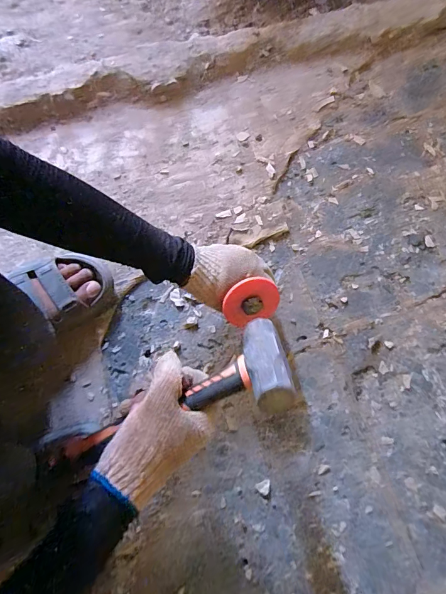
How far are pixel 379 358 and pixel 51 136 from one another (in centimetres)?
69.7

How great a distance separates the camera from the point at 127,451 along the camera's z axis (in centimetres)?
37.7

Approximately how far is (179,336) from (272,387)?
258 mm

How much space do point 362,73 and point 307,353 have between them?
57.5 centimetres

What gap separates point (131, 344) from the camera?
0.590m

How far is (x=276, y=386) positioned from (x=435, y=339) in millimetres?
348

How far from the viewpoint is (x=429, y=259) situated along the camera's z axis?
1.879 ft

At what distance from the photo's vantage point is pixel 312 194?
60.9cm

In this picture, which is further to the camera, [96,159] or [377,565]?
[96,159]

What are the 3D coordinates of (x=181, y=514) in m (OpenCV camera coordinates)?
(-0.048, 0.271, 0.551)

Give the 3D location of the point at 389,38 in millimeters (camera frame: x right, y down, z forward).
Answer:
(360, -558, 629)

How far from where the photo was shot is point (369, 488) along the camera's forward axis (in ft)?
1.762

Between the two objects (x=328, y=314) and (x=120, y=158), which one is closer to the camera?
(x=328, y=314)

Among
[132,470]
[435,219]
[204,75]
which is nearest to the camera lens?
[132,470]

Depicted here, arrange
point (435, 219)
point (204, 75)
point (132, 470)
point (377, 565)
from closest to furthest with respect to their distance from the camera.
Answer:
point (132, 470), point (377, 565), point (435, 219), point (204, 75)

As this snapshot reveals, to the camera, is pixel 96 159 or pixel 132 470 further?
pixel 96 159

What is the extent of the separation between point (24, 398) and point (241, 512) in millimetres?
332

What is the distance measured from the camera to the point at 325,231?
595mm

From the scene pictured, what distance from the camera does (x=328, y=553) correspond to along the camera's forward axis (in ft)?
1.742

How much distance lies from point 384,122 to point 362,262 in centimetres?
29.8

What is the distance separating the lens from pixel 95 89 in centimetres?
63.9

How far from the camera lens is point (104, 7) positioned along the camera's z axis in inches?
28.10

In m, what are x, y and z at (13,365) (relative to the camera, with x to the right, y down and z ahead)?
(-0.288, 0.082, 0.563)
